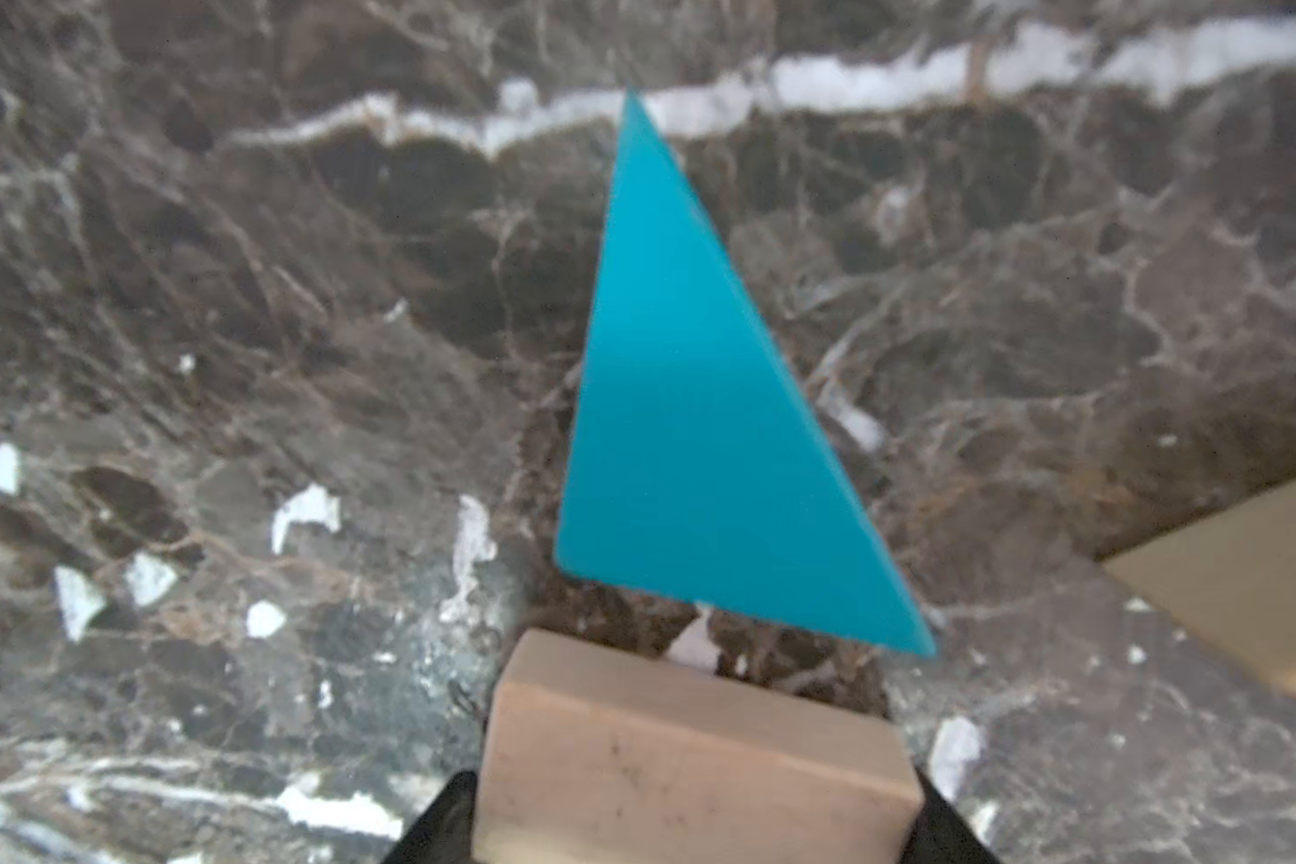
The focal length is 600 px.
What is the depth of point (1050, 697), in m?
0.098
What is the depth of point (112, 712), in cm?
10.0
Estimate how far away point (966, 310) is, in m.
0.082
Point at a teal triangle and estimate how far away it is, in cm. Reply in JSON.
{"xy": [714, 508], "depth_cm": 5.7}
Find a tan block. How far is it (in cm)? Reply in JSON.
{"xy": [672, 785], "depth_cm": 8.1}
